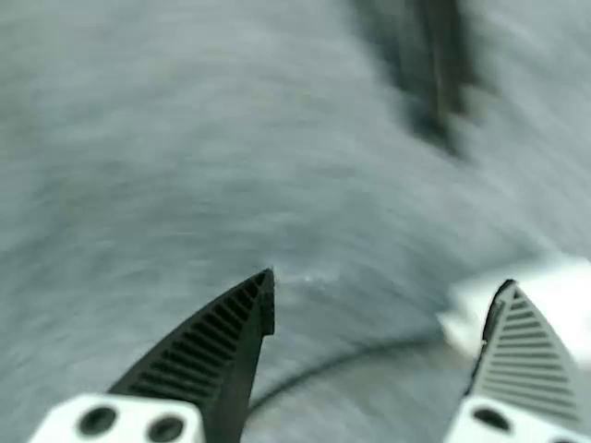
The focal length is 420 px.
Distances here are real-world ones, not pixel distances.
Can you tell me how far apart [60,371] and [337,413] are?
12.7 centimetres

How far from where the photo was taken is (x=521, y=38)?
0.157m

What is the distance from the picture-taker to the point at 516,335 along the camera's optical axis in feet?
0.301

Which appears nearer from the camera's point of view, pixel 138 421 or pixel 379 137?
pixel 138 421

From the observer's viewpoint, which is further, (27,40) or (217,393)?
(27,40)

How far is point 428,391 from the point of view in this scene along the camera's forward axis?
0.176 meters

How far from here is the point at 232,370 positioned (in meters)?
0.092

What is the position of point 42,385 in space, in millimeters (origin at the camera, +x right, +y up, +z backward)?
(-117, -76, -194)

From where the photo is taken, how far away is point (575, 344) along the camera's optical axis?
0.487 feet

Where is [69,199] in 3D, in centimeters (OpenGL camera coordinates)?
(-9.8, 1.0, -18.2)

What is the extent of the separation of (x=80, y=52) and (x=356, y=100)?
0.381 ft

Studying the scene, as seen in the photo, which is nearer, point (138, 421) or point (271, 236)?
point (138, 421)

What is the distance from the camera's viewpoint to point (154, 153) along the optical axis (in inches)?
6.92

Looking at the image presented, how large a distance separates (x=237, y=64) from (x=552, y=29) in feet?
0.394

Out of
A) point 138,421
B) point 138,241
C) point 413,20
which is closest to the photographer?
point 138,421

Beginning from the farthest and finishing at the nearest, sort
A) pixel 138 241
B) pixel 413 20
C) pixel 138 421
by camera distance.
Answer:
pixel 138 241 → pixel 413 20 → pixel 138 421

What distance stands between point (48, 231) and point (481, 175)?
0.185 m

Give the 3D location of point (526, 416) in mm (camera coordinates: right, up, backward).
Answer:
(39, -32, -70)

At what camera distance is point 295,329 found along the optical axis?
17.9 cm

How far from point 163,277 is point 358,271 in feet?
0.276

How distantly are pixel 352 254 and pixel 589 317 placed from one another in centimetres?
8.6

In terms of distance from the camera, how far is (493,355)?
3.41 inches

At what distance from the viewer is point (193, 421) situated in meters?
0.071
